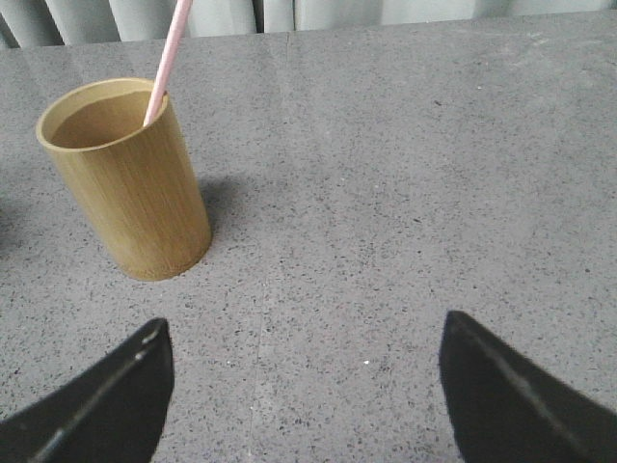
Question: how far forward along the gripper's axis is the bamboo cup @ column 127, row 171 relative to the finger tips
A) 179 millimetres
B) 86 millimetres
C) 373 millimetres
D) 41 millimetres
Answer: A

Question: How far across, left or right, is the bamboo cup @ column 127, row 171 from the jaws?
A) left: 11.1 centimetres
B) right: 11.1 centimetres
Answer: A

